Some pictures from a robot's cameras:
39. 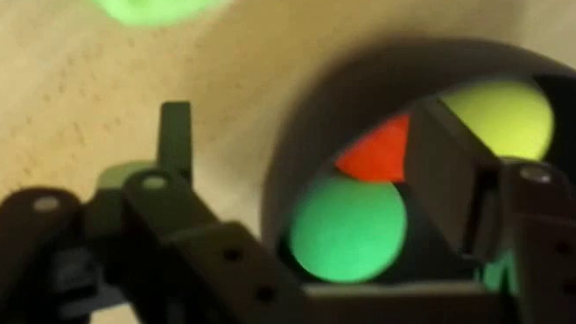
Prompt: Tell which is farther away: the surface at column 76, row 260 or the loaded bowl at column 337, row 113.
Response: loaded bowl at column 337, row 113

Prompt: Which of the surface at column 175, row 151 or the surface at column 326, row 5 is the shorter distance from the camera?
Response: surface at column 175, row 151

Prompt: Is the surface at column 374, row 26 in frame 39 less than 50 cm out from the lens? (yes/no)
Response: Yes.

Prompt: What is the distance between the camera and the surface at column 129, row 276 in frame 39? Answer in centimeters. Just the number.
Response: 11.5

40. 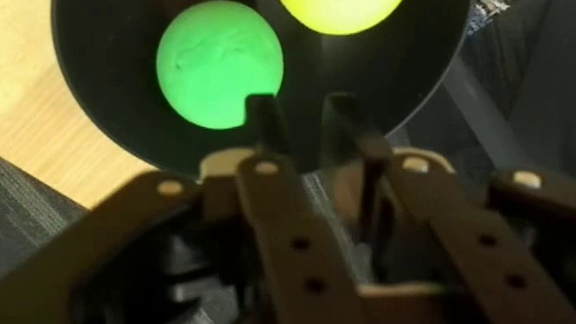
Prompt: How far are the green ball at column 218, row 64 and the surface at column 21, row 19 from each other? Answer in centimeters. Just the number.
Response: 11.2

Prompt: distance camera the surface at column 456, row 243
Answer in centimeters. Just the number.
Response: 10.1

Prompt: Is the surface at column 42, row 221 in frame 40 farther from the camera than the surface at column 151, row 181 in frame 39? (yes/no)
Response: Yes.

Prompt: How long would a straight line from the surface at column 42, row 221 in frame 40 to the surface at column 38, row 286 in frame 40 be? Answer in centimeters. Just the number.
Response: 164.3

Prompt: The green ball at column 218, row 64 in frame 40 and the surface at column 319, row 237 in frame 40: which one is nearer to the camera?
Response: surface at column 319, row 237 in frame 40

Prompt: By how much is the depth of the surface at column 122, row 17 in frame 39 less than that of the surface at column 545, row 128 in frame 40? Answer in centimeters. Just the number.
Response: 122.8

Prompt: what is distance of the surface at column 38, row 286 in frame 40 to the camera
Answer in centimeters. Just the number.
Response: 9.1

